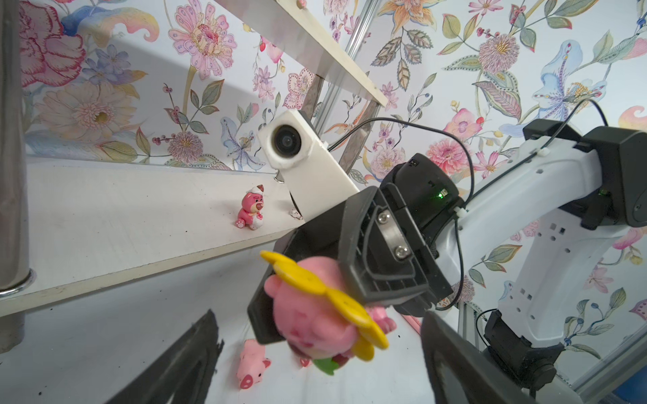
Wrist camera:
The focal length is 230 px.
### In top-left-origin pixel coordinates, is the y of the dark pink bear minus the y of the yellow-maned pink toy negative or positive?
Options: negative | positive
negative

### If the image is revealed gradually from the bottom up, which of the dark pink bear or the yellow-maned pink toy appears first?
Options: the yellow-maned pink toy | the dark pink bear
the yellow-maned pink toy

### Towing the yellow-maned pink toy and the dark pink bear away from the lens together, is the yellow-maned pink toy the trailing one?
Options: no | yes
yes

